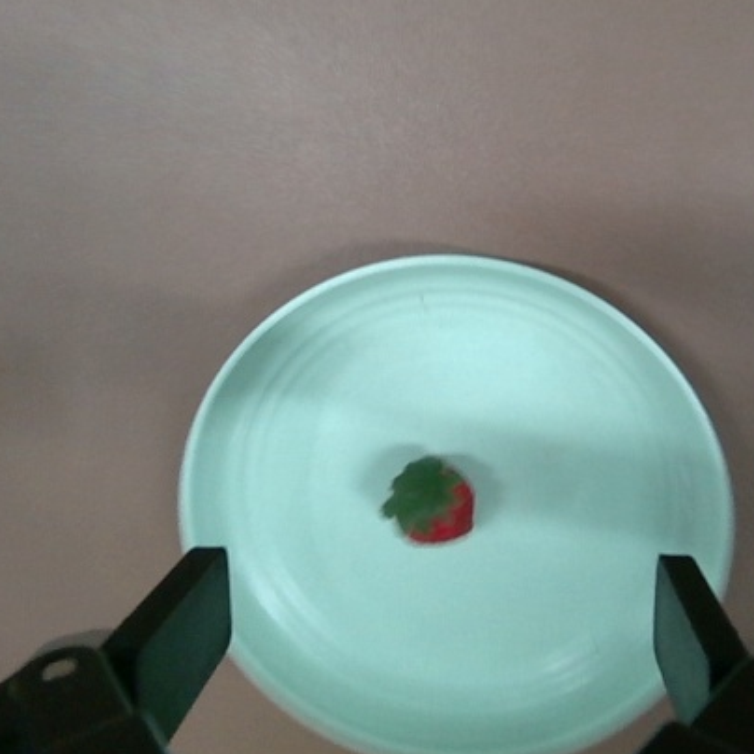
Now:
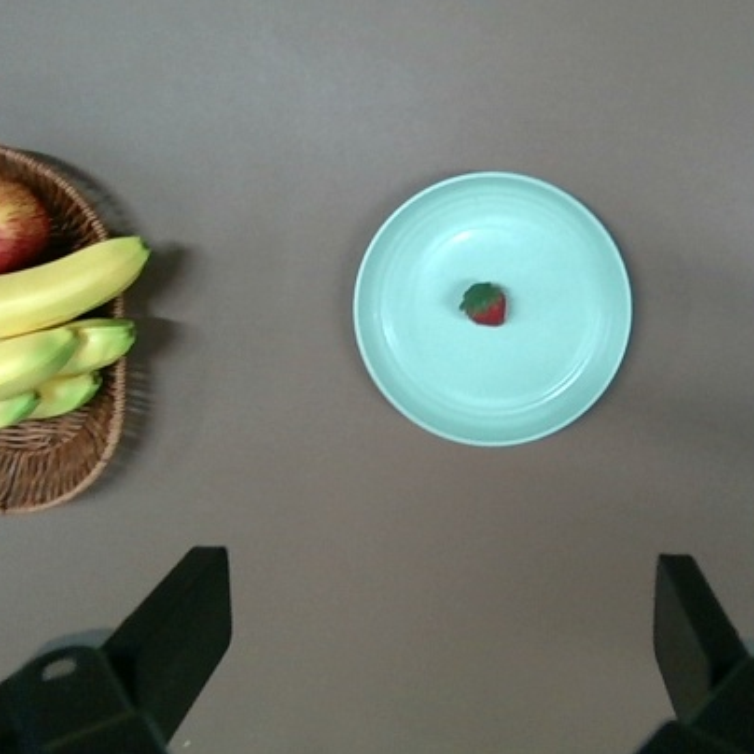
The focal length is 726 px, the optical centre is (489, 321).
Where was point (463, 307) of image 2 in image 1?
[393, 512]
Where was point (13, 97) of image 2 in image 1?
out of view
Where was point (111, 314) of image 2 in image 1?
out of view
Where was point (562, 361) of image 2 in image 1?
[588, 603]
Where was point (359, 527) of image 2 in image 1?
out of view
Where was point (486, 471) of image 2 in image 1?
out of view
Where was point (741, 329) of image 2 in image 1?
out of view
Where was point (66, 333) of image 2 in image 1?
out of view
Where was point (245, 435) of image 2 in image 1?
hidden
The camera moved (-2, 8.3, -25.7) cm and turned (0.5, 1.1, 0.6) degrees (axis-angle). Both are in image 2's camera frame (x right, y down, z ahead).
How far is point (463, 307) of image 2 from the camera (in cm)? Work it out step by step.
In image 1: (393, 512)
Lens distortion: small
Corrected for the turn = (393, 512) rotated by (-0.5, -1.1, -0.6) degrees = (381, 520)
Shift in y = 520 - 307 = 213 px
Pixels from centre = 520 - 321 = 199 px
Depth = (focal length * move down - pixels from centre * move ahead) / shift = (726 * 8.3 - 199 * (-25.7)) / 213 = (6025.8 - (-5114.3)) / 213 = 11140.1 / 213 = 52.3 cm
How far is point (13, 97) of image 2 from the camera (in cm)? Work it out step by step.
In image 1: out of view, so can't triangulate
Depth by eye ~ 52.7 cm
